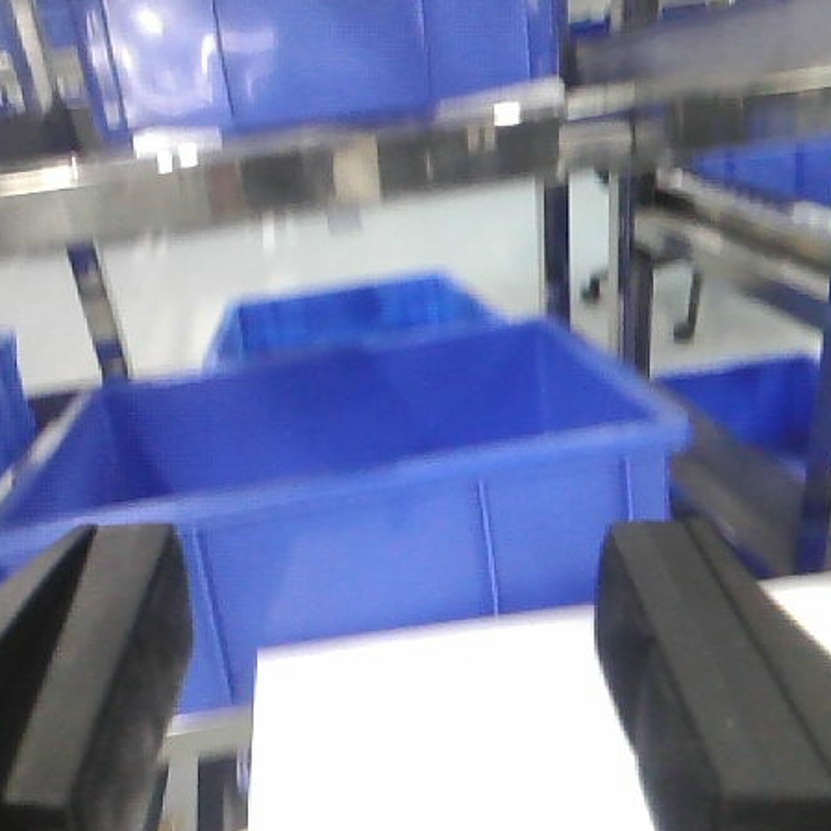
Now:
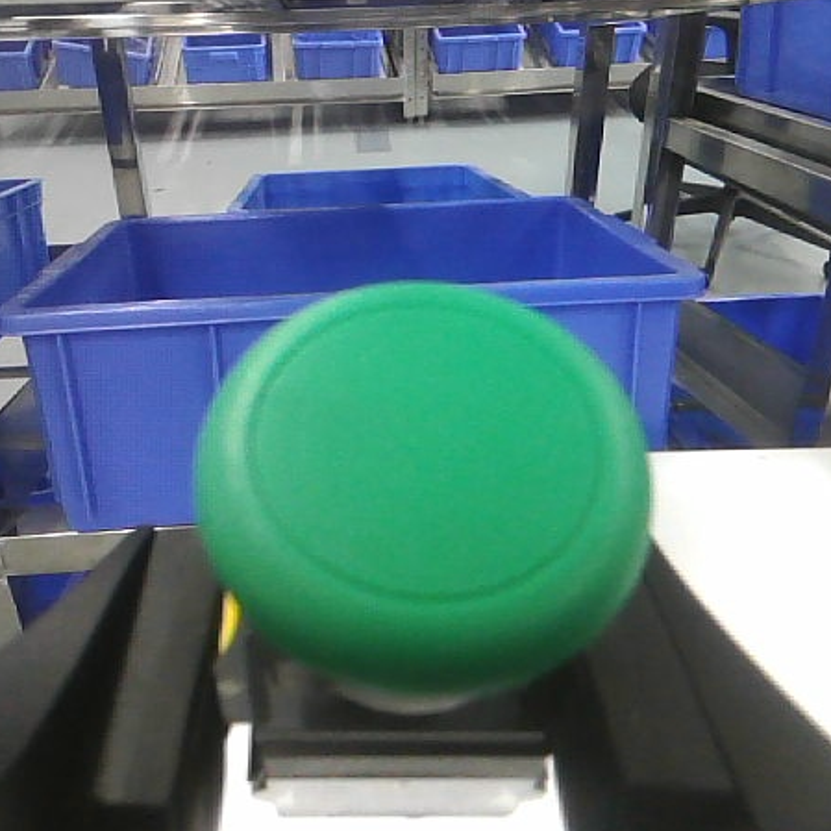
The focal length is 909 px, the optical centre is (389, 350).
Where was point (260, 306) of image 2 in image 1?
[245, 511]
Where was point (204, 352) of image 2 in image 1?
[194, 571]
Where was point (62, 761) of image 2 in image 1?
on the gripper
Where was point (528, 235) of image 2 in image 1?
[508, 360]
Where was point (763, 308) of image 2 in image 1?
[751, 378]
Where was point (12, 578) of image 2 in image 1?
hidden
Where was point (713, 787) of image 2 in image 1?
on the gripper
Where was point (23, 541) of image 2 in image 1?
hidden
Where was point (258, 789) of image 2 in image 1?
out of view
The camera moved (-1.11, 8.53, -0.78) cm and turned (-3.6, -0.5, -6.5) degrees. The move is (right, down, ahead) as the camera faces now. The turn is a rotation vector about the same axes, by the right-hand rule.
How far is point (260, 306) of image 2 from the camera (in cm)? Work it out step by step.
Same point in image 1: (245, 511)
Lens distortion: small
Corrected for the turn = (245, 511) rotated by (3.6, 0.5, 6.5) degrees = (240, 436)
Disparity in y = 436 − 306 = 130 px
Pixels from centre = 436 − 350 = 86 px
Depth = (focal length × move down − pixels from centre × move ahead) ÷ disparity = (909 × 8.53 − 86 × (-0.78)) ÷ 130 = (7753.77 − (-67.08)) ÷ 130 = 7820.85 ÷ 130 = 60.2 cm
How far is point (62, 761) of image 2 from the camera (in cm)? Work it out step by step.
Same point in image 1: it moves with the camera, so can't triangulate
Estimated depth ≈ 7.6 cm
